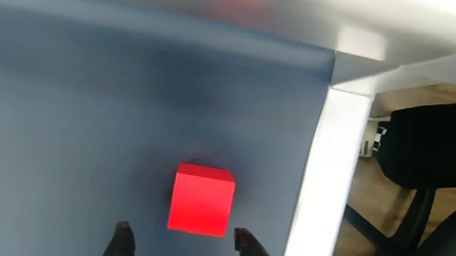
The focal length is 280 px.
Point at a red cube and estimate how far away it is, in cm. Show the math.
Location: (204, 189)
Opposite edges: (173, 195), (230, 205)
Span in pixels = sqrt((230 - 173)^2 + (205 - 195)^2) = 58 px
True span: about 3.3 cm
Distance from the camera = focal length * true span / span in pixels = 280 * 3.3 / 58 = 15.9 cm
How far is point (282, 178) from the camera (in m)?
0.205
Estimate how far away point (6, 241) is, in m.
0.194
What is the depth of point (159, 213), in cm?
19.9
